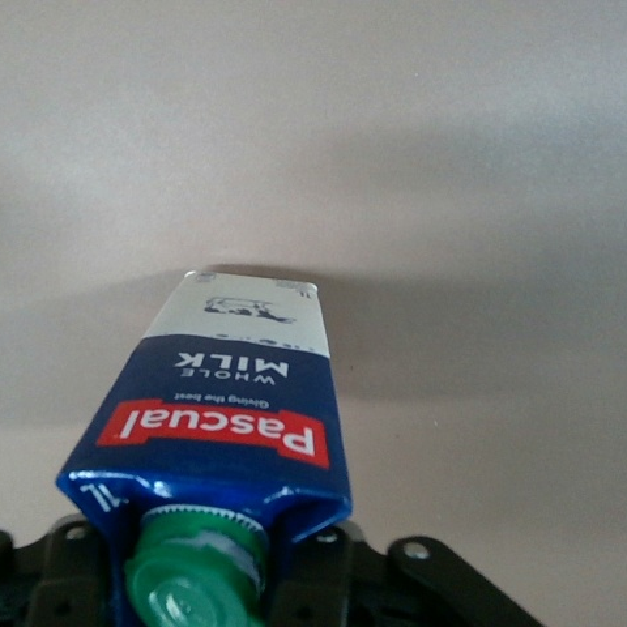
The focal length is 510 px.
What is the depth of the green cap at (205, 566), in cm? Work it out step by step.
Actual size ≈ 3.0 cm
Opposite edges: (126, 566), (263, 566)
Size in pixels = 263 - 126 = 137 px
Depth = focal length · actual size / size in pixels = 510 · 3.0 / 137 = 11.2 cm
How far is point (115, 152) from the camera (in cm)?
29.9
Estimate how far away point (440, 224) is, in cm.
29.6
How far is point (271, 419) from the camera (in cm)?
12.9
